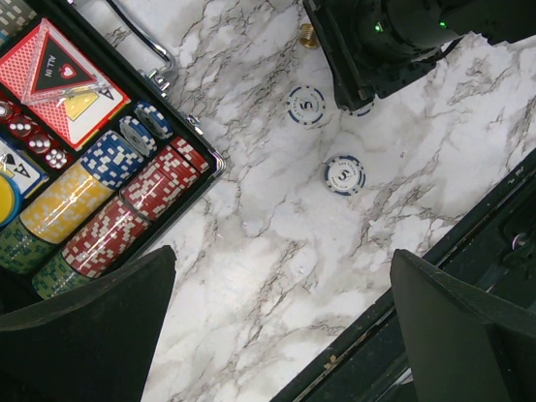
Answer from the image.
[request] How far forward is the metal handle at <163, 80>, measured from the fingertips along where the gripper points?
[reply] Roughly 22.7 centimeters
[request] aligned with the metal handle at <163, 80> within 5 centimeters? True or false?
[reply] False
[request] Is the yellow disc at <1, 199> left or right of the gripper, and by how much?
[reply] Left 24.0 centimeters
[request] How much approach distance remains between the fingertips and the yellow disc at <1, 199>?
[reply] Roughly 12.6 centimeters
